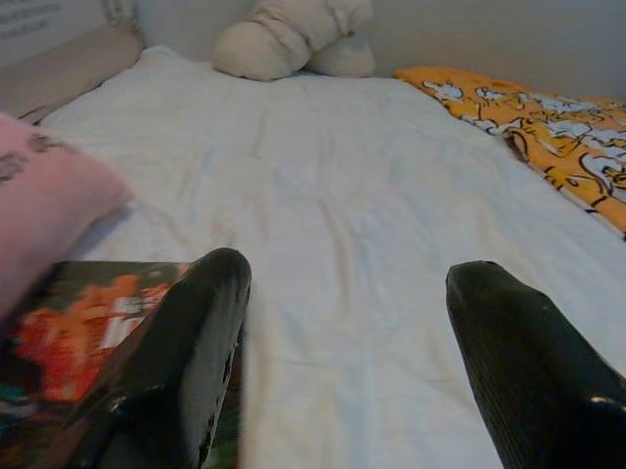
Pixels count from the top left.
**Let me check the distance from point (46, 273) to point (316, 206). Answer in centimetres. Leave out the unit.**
27.2

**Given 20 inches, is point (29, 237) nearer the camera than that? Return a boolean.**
true

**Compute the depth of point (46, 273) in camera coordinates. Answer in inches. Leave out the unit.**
11.0

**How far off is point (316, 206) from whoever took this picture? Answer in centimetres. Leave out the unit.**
46.5

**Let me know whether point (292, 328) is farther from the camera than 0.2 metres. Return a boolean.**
true

